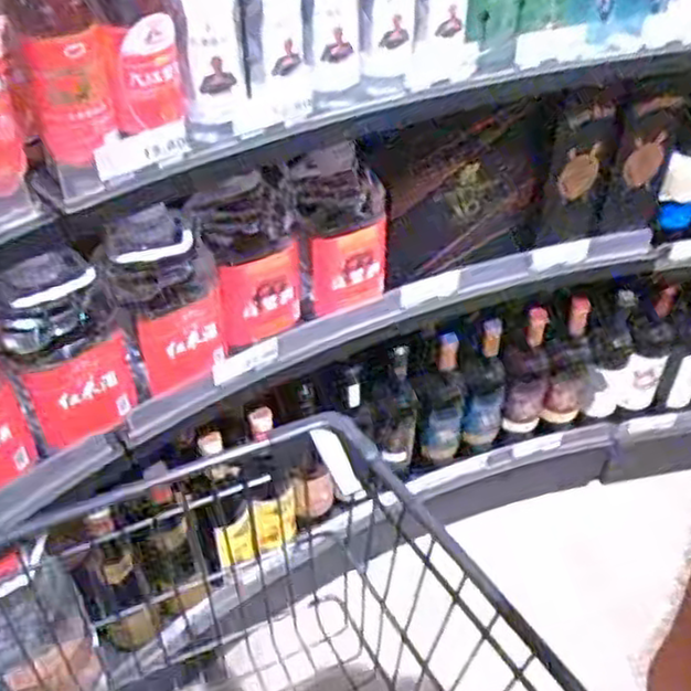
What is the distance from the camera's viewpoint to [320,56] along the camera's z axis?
78.9cm

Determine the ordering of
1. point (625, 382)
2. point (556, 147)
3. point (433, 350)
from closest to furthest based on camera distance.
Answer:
point (556, 147) → point (433, 350) → point (625, 382)

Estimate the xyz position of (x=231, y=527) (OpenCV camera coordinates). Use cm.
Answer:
(-15.6, 24.8, 110.6)

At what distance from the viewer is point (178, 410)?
950 millimetres

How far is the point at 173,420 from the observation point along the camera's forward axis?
37.45 inches

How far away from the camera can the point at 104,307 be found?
815 millimetres

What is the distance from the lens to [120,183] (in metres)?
0.726

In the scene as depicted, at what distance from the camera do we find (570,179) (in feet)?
3.442

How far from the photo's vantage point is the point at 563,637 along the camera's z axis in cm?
139.9

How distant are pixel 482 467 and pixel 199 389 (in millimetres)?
550

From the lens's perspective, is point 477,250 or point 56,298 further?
point 477,250

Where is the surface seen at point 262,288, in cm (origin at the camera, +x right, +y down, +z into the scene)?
(-9.9, -6.8, 95.5)

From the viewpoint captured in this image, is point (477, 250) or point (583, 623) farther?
point (583, 623)

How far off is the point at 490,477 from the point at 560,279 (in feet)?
1.202

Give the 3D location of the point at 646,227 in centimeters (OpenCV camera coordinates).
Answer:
(42.8, -16.7, 113.3)

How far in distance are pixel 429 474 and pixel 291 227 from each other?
1.721 feet

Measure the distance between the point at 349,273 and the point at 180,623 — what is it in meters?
0.512

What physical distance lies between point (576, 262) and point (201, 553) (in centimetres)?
65.9

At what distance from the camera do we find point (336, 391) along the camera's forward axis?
110.2 cm

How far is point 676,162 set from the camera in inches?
42.47

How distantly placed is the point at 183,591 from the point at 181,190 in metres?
0.565

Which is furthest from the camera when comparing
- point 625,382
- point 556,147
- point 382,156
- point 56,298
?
point 625,382

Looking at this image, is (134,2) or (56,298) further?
(56,298)
